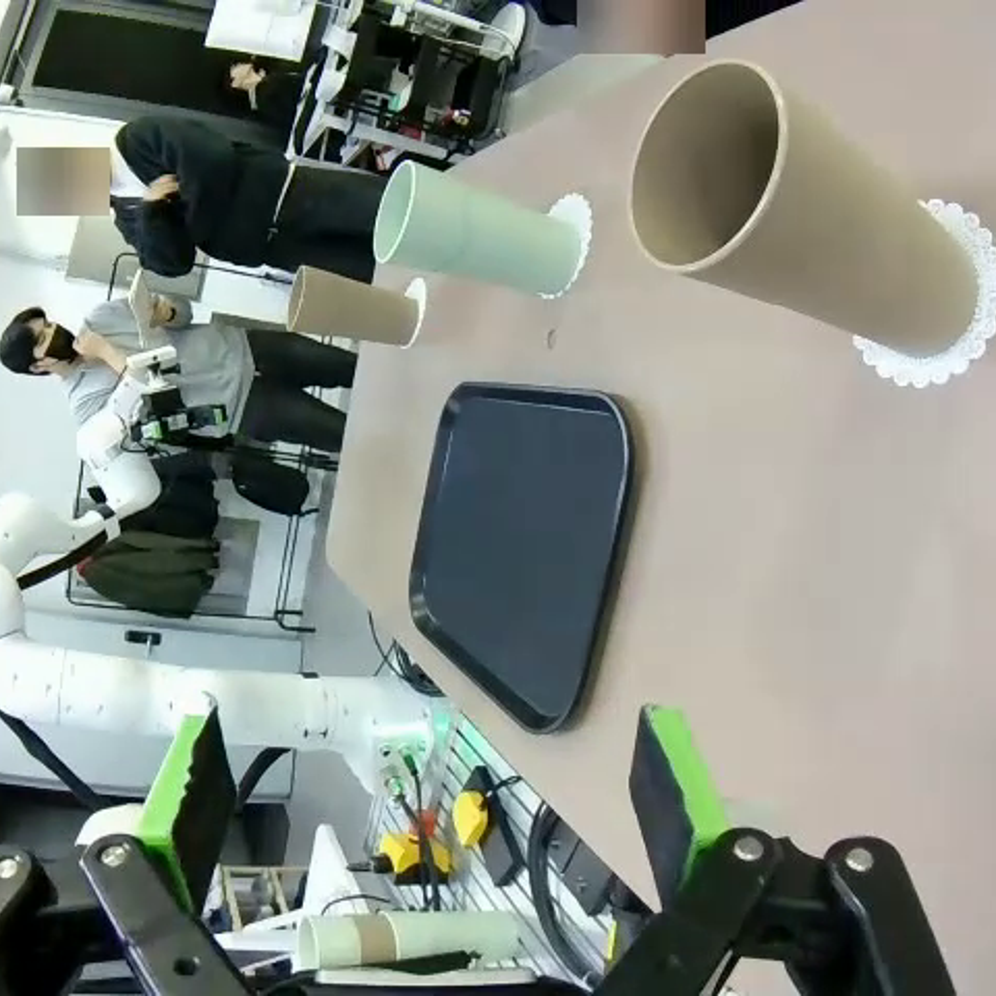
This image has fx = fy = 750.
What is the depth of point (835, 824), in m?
0.312
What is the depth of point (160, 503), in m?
4.020
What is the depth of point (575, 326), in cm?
59.4
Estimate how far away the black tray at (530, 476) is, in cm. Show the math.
Real size ≈ 26.3 cm
Edge pixels: (490, 695), (548, 389)
Apparent size = √((548 − 490)² + (695 − 389)²) = 311 px
Distance = focal length × real size / apparent size = 750 × 26.3 / 311 = 63.4 cm
